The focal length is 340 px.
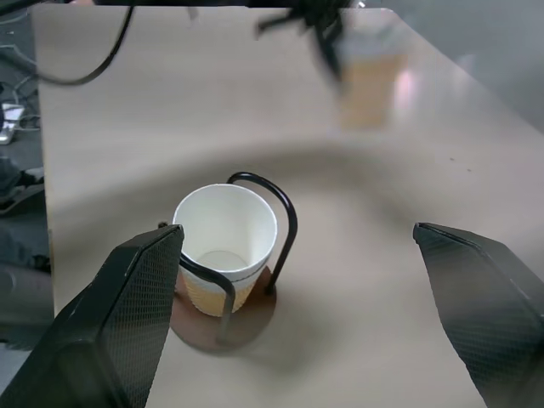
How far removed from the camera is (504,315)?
0.066 meters

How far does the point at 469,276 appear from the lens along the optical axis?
3.01 inches

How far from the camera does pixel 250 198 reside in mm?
237

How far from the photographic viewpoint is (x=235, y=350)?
0.278 metres

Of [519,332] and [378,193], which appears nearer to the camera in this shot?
[519,332]

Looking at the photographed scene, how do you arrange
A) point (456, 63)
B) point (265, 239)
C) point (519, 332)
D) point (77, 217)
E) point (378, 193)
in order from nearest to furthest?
point (519, 332) → point (265, 239) → point (77, 217) → point (378, 193) → point (456, 63)

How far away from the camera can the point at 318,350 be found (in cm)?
29.1

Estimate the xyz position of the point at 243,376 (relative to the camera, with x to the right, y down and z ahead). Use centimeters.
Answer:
(-2.0, 13.8, 26.8)

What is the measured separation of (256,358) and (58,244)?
21.1 cm

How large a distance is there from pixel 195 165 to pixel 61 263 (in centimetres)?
17.2

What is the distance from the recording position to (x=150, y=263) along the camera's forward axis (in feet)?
0.252

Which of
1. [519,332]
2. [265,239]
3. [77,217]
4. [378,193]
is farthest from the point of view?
[378,193]

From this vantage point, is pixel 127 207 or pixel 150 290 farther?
pixel 127 207

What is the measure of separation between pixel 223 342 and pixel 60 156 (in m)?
0.273

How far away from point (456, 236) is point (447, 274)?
0.010 metres

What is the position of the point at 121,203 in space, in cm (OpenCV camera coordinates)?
(-15.3, -0.1, 35.2)

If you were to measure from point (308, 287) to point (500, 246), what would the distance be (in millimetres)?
259

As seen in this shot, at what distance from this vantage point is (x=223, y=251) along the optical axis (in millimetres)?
289

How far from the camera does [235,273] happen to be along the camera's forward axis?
0.198 meters

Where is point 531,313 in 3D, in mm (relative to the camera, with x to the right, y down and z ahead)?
(48, 20, 60)

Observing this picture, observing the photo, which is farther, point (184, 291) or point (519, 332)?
point (184, 291)

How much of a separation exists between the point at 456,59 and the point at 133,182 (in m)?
0.689

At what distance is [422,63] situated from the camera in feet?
2.277
